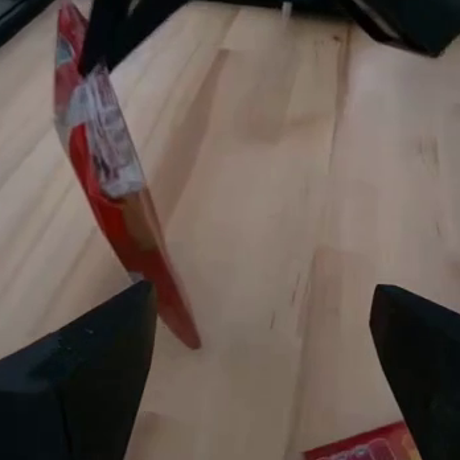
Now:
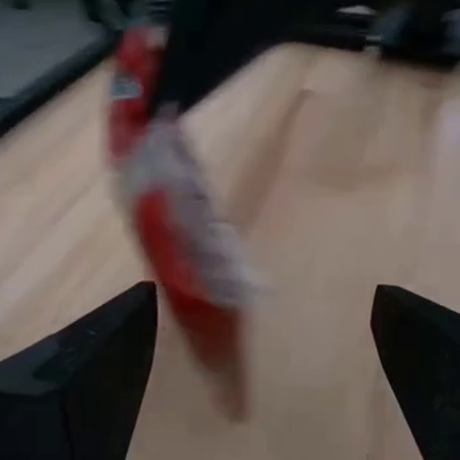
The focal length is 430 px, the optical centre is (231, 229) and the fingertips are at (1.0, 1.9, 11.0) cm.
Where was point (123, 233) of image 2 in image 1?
[59, 208]
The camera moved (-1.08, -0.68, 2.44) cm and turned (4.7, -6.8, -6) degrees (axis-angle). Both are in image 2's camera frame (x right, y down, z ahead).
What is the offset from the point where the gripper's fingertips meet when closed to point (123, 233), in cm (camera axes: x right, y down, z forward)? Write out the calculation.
In image 1: (59, 208)
Lens distortion: small
Corrected for the turn = (59, 208) rotated by (-4.7, 6.8, 6) degrees = (117, 229)
Disparity in x = 117 − 123 = -6 px, too small to triangulate
Depth by eye ≈ 32.4 cm
Right of the camera = (x − centre x) × depth ÷ focal length = (123 − 231) × 32.4 ÷ 430 = -8.1 cm
Down from the camera = (y − centre y) × depth ÷ focal length = (233 − 229) × 32.4 ÷ 430 = 0.3 cm
Offset = (right, down, depth) − fingertips = (-8.1, 0.3, 32.4) − (1.0, 1.9, 11.0) = (-9.1, -1.6, 21.4) cm
Would the fingertips close on that exact spot? no
